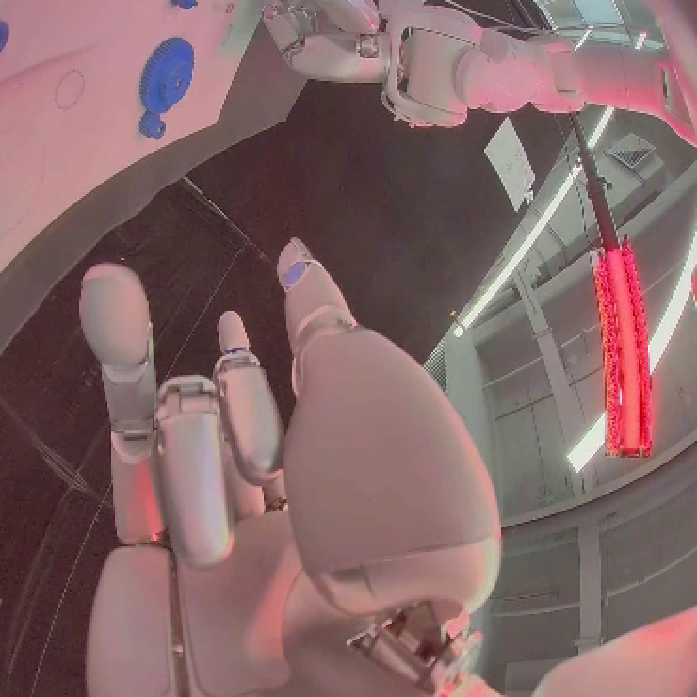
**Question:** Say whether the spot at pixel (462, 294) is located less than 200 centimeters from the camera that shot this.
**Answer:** yep

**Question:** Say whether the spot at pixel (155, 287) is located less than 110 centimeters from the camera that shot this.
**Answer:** yep

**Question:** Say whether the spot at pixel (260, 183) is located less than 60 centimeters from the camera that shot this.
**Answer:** nope

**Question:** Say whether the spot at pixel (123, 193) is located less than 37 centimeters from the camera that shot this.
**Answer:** yep

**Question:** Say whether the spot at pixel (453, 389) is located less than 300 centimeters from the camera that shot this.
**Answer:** yep

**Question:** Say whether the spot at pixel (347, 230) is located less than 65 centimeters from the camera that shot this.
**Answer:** nope

